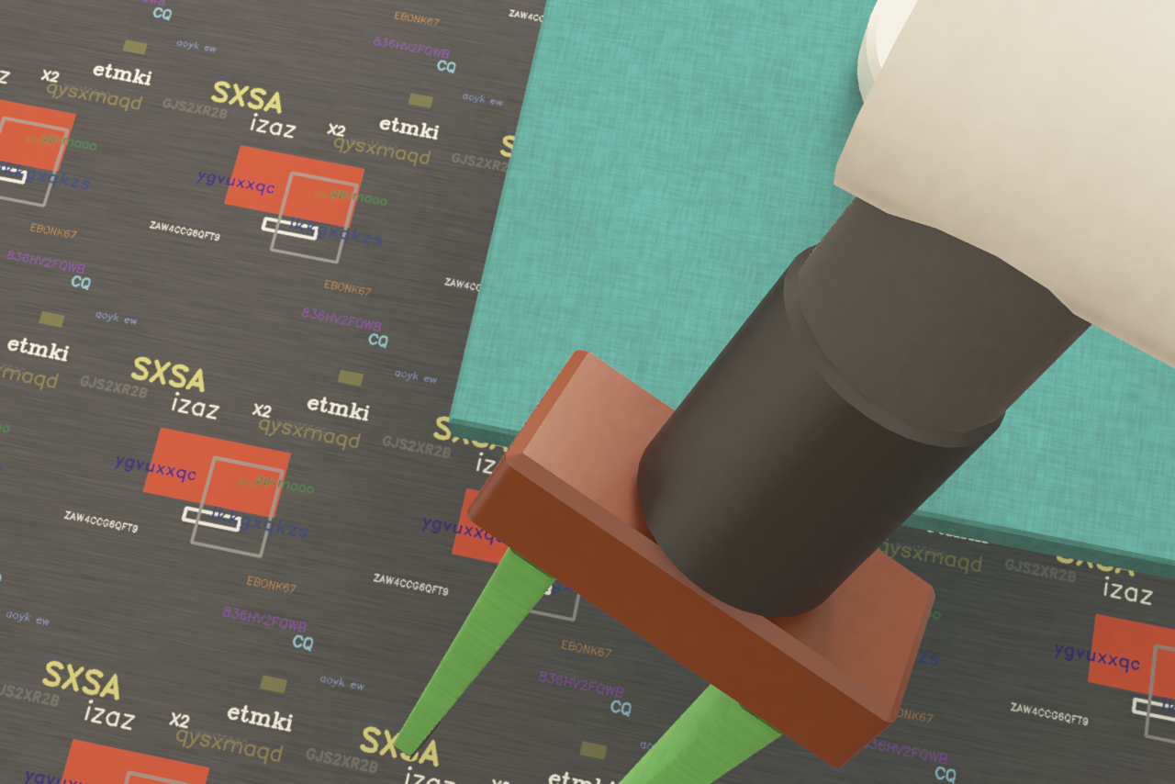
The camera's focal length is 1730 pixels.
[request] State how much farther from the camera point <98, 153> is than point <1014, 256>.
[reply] 4.8 feet
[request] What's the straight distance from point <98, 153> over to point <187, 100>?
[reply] 0.4 feet
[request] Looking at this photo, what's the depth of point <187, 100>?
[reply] 5.9 feet
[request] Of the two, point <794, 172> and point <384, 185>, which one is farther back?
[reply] Point <384, 185>
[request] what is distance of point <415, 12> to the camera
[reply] 6.0 feet
